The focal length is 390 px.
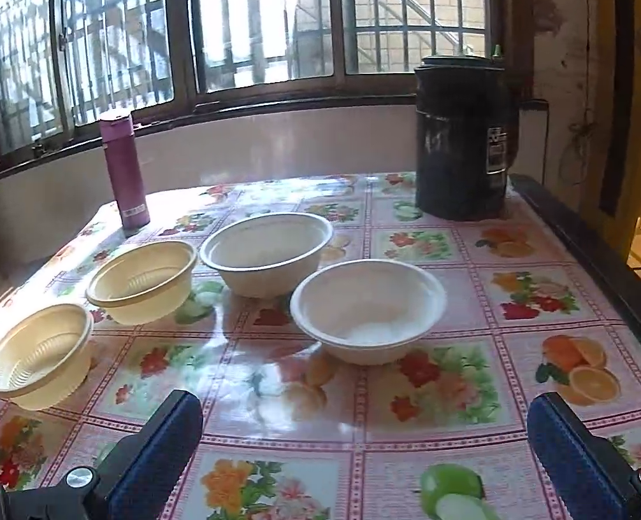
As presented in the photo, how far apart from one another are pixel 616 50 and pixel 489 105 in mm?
1118

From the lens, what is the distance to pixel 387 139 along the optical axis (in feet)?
4.458

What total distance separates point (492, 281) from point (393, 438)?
9.41 inches

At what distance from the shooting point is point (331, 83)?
1.402 m

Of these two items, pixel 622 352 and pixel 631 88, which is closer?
pixel 622 352

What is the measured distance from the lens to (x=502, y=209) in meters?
0.585

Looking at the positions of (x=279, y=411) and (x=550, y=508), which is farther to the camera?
(x=279, y=411)

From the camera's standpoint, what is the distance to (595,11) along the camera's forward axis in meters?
0.992

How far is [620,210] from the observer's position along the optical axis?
1159mm

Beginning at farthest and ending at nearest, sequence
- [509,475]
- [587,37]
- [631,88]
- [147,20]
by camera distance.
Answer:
[147,20] → [587,37] → [631,88] → [509,475]

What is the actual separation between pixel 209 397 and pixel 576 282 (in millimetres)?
411

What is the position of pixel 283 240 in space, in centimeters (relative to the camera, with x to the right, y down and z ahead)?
(-4.7, -2.5, 49.7)

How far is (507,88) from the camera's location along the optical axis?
0.498m

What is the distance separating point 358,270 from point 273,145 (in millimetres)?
1133

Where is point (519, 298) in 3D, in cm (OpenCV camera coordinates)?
(21.0, 4.0, 37.7)

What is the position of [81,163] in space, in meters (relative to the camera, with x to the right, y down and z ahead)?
(-1.066, -0.435, 1.472)

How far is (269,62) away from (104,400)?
56.50 inches

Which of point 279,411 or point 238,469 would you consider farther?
point 279,411

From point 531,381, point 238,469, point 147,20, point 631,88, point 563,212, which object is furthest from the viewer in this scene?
point 147,20

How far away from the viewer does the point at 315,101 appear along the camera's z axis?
1.332m

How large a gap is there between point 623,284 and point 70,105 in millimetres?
2063

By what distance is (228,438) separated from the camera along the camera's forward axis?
0.267 m

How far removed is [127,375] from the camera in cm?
33.9
